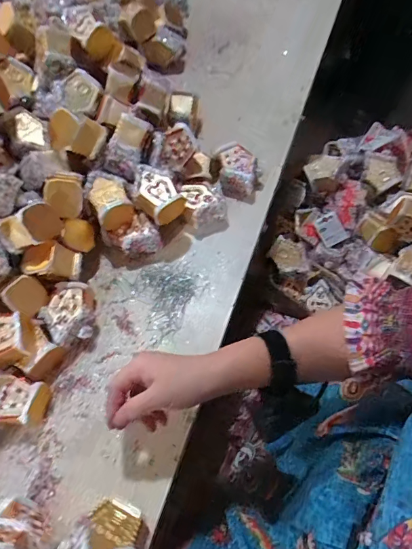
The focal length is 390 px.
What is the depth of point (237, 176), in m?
0.625
